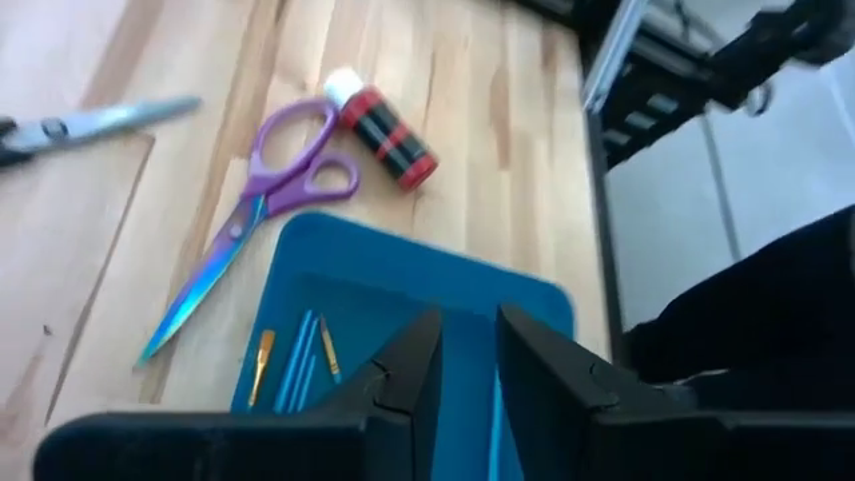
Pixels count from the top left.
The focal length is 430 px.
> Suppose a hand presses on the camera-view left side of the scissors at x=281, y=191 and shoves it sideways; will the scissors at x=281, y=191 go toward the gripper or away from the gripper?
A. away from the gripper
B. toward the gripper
B
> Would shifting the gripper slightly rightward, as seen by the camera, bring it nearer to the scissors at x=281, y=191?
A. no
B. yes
A
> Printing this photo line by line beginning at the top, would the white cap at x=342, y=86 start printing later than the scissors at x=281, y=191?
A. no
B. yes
A
